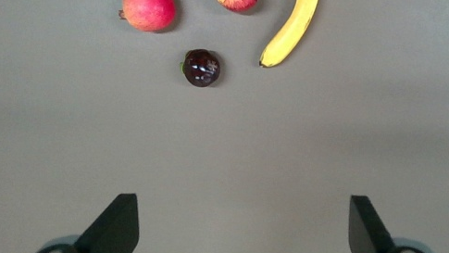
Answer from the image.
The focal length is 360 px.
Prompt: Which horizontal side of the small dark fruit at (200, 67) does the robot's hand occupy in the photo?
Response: Right.

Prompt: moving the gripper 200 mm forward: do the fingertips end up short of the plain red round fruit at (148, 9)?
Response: Yes.

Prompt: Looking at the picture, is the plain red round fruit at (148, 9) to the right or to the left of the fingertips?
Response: Left.

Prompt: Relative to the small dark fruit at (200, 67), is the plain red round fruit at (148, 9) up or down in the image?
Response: Up.

